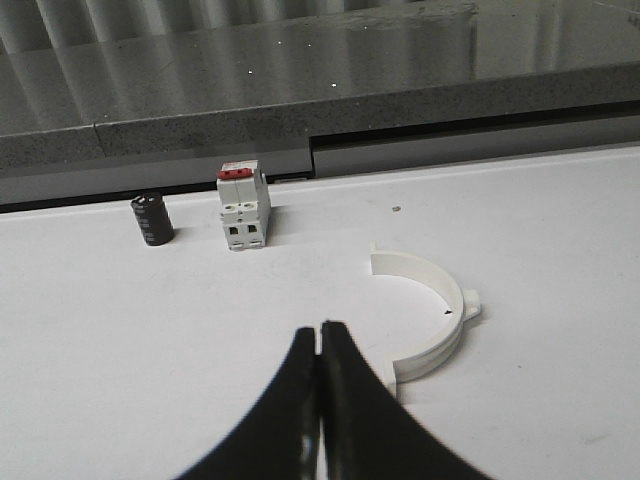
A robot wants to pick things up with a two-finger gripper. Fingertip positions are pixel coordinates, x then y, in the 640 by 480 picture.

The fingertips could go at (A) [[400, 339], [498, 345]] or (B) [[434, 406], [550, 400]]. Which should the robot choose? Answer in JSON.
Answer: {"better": "A", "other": "misses"}

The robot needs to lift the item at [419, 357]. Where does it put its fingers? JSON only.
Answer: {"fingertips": [[434, 307], [491, 303]]}

